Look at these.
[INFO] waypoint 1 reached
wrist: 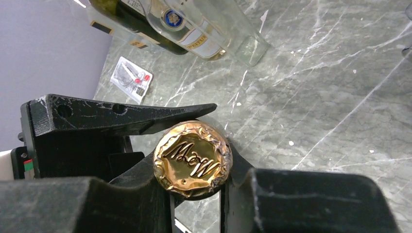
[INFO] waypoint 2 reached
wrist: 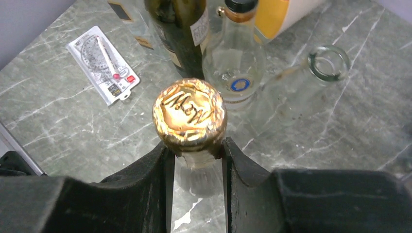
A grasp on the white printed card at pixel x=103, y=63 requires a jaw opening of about 82 mm.
